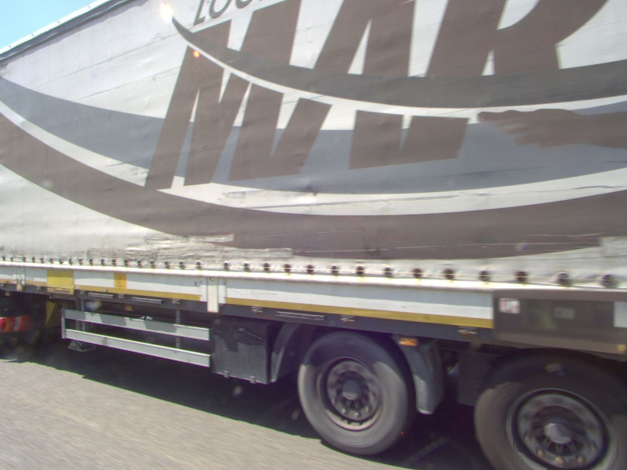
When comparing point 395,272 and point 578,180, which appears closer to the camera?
point 578,180

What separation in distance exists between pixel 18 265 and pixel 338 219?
14.8 feet

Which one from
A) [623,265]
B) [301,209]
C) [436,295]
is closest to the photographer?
[623,265]

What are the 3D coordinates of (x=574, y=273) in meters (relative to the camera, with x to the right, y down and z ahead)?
(1.41, 0.20, 2.25)

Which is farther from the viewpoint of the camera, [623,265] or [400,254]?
[400,254]

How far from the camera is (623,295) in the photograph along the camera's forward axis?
2156 mm

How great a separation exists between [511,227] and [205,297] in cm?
244

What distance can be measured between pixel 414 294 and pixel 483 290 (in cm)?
41

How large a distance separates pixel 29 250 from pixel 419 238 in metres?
4.82

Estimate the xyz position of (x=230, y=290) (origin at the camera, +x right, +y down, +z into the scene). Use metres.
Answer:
(-0.70, 0.45, 3.42)

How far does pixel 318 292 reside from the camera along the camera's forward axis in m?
2.97

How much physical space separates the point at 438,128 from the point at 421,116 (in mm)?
140

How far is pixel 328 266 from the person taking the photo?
2.95 metres

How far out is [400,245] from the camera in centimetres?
270

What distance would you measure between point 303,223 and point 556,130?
166cm

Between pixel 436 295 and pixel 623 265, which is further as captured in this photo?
pixel 436 295

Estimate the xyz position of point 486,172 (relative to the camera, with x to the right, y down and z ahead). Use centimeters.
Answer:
(101, -35, 245)

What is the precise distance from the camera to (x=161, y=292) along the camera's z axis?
3.90m

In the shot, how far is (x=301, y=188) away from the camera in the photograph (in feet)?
10.1

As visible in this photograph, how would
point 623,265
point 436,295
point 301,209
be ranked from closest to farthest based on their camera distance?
point 623,265, point 436,295, point 301,209

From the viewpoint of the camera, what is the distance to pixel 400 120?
2.72 meters

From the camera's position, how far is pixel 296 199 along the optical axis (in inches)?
122

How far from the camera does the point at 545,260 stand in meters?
2.32
